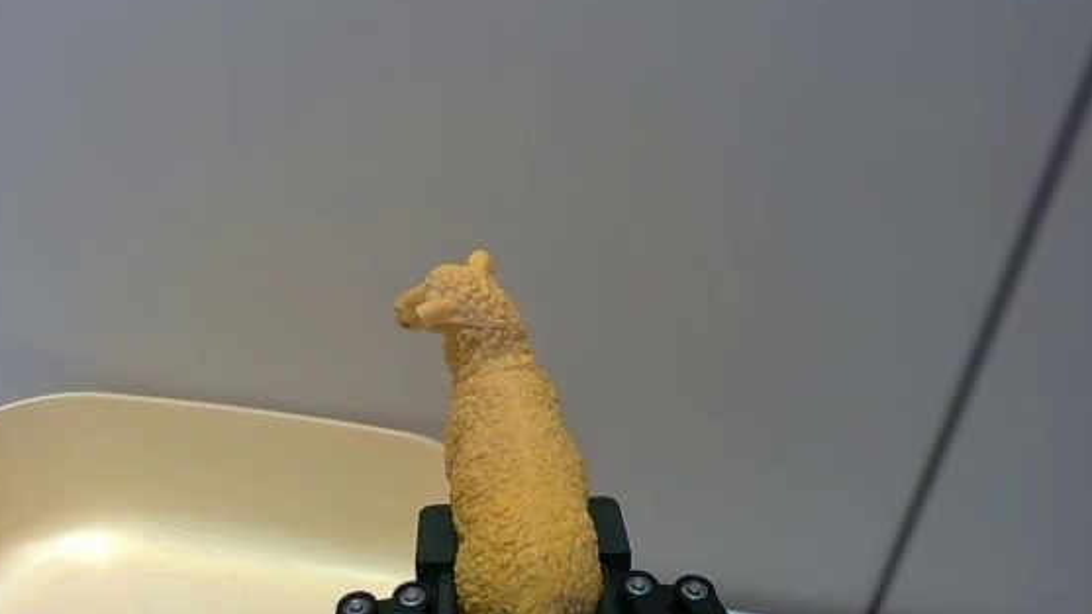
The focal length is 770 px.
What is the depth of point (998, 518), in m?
0.344
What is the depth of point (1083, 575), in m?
0.353
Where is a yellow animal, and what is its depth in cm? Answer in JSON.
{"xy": [528, 560], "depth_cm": 15.2}
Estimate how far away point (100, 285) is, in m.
0.353
